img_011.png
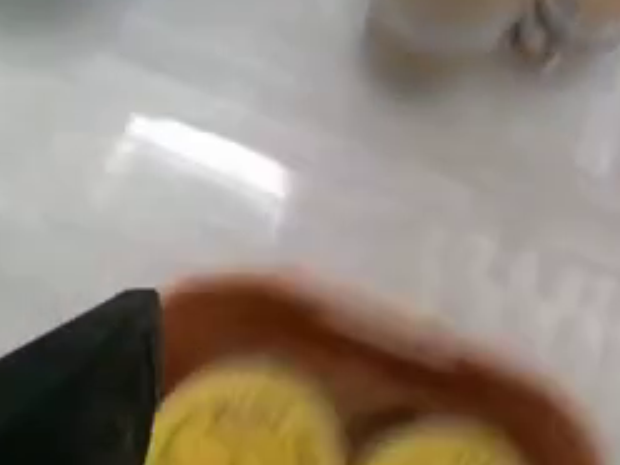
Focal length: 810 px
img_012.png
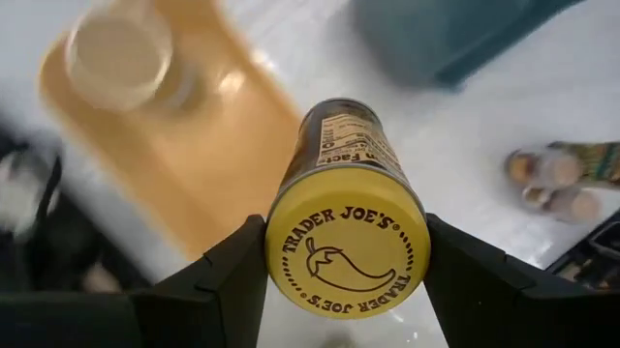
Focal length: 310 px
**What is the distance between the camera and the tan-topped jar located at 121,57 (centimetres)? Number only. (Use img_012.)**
19.4

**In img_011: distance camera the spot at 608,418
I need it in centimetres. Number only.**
31.0

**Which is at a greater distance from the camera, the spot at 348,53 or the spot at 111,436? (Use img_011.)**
spot at 348,53

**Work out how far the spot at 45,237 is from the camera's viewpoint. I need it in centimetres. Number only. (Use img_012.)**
27.7

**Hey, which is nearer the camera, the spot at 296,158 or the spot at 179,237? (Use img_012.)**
spot at 296,158

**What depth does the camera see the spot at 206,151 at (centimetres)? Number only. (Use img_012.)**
30.6

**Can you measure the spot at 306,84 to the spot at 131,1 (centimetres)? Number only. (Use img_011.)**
7.9

